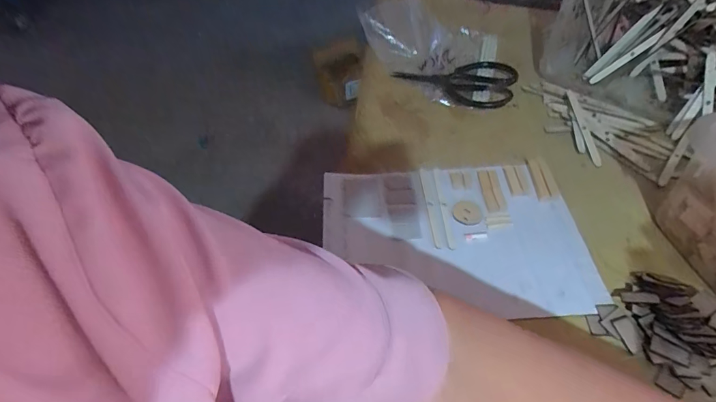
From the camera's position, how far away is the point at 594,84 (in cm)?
64.0

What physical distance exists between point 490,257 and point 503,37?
0.498 meters

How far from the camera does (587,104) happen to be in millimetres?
609

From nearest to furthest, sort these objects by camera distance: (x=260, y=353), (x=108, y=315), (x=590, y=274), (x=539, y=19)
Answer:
(x=108, y=315)
(x=260, y=353)
(x=590, y=274)
(x=539, y=19)

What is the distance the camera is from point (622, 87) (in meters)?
0.624

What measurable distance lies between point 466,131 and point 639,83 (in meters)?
0.281

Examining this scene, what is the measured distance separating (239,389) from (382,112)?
44.9 centimetres

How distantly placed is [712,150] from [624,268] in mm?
135

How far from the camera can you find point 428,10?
2.960 feet

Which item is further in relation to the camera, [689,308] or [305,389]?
[689,308]

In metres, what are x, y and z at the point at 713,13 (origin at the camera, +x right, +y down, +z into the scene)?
(0.457, -0.240, 0.538)

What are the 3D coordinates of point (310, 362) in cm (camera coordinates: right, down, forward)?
(-2.4, 8.1, 21.1)

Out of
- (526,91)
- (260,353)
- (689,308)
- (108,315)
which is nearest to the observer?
(108,315)

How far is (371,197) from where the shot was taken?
0.505 metres

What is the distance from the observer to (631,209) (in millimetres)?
483

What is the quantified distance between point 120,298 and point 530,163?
48.4 centimetres

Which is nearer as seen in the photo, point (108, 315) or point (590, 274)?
point (108, 315)

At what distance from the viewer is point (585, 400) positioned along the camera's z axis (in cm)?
24.3

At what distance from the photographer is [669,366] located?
0.354 meters

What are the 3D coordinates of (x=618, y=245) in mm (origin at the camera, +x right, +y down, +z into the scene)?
(280, 48, 450)

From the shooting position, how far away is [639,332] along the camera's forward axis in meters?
0.383

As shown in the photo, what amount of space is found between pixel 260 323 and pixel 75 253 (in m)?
0.082

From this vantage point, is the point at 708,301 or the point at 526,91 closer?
the point at 708,301
